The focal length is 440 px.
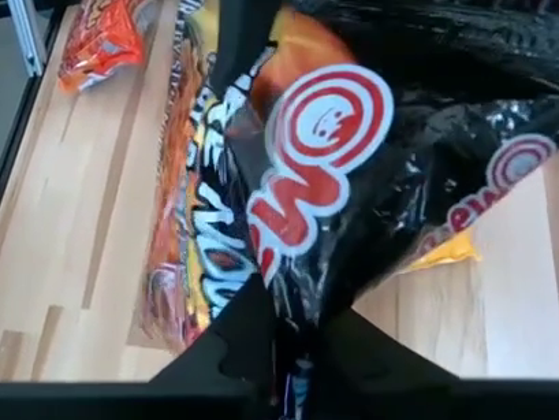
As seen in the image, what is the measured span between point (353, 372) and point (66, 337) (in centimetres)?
37.3

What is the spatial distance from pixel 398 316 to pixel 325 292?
10.31 inches

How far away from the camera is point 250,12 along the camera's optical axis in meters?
0.100

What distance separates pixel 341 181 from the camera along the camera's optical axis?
0.251 feet

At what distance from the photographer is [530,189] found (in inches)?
13.29

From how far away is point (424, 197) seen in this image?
0.242 ft

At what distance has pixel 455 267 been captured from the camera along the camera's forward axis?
12.83 inches

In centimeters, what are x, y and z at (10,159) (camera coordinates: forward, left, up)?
(46.1, 29.8, 5.6)

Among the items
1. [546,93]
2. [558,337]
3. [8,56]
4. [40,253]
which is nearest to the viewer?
[546,93]

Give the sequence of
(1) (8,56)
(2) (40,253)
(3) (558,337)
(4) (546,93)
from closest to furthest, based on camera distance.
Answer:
(4) (546,93) < (3) (558,337) < (2) (40,253) < (1) (8,56)

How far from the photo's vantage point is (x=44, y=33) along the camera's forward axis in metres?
0.521

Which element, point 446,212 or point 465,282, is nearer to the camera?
point 446,212

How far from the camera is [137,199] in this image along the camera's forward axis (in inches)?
15.94

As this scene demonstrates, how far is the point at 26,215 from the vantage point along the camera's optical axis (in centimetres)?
42.6

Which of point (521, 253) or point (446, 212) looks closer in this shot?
point (446, 212)

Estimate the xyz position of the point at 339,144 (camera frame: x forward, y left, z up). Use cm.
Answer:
(7.7, -1.0, 1.1)

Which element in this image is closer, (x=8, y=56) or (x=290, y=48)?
(x=290, y=48)

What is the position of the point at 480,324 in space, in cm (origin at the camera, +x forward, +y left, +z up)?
(30.8, -13.3, -7.7)

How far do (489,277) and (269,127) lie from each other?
28.1 centimetres

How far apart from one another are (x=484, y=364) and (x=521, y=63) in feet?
0.895

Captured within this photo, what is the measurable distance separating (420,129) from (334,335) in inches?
1.42

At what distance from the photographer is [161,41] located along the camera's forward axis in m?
0.477

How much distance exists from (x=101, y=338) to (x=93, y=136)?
0.210m
